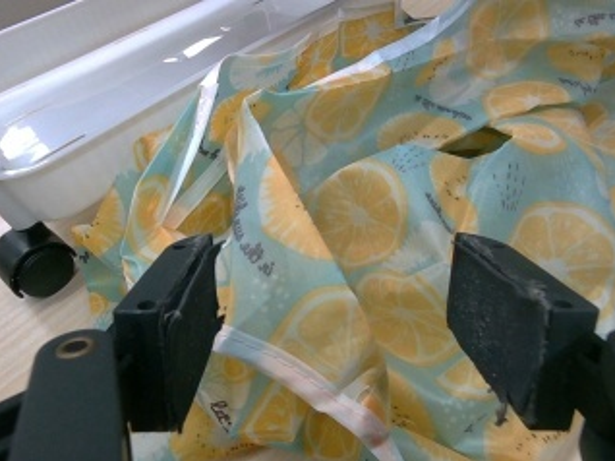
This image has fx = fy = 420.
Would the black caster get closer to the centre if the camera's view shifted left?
yes
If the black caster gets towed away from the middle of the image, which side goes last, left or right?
right
